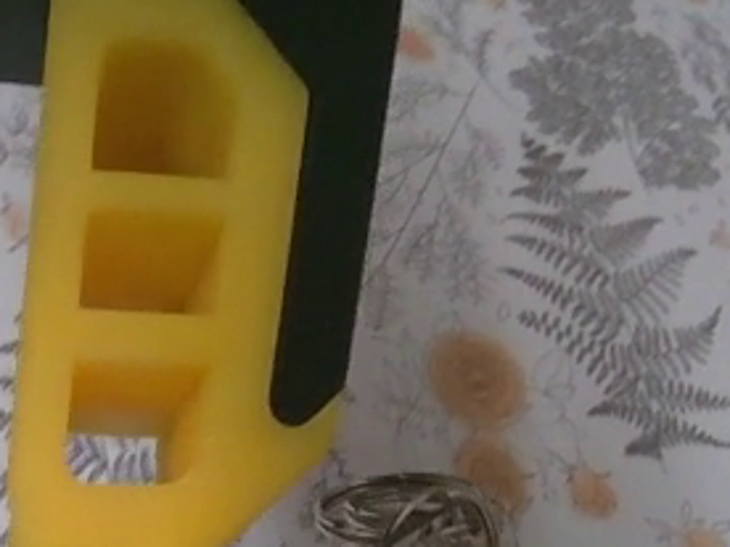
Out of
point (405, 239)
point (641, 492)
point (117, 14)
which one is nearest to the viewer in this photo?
point (117, 14)

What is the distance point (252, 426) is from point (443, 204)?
1.186ft

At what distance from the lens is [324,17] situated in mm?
80

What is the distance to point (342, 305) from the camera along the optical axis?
0.267 ft

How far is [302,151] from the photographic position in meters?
0.08

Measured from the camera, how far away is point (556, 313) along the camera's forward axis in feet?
1.39

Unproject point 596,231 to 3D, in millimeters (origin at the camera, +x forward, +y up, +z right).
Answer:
(462, 16, 95)

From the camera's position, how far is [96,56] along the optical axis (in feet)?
0.24

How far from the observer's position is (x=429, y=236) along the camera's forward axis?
1.392 feet

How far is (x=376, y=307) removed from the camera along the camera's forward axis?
1.287 ft

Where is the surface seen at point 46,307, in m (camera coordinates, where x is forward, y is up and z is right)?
(0.074, -0.002, -0.024)

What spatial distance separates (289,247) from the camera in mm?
80

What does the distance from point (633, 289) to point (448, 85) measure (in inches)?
4.76

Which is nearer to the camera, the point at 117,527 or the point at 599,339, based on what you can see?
the point at 117,527

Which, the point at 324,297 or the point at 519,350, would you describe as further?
the point at 519,350

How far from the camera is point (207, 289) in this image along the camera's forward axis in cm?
8.2

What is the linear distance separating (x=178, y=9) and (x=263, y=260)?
0.02m

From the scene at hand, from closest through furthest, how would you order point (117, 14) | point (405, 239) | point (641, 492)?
1. point (117, 14)
2. point (641, 492)
3. point (405, 239)

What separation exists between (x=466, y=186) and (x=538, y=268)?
46mm

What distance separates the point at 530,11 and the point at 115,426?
18.87 inches

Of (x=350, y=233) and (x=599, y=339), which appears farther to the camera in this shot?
(x=599, y=339)

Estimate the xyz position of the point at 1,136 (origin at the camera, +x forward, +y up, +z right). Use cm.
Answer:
(37.3, 5.1, -13.4)

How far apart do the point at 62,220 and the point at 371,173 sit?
0.02 m
